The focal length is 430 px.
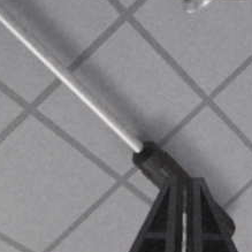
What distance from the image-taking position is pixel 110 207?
192 millimetres

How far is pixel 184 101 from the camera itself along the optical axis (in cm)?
17.7

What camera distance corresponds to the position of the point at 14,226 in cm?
18.7

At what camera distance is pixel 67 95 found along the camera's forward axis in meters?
0.166

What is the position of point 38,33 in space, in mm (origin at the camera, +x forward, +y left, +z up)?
(154, 31, 33)

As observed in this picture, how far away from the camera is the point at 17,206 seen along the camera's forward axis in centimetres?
18.3

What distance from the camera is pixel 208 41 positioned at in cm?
16.7

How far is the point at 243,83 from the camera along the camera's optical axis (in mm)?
178

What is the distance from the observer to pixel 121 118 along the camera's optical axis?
175 mm

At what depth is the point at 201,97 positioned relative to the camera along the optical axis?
17.7 cm
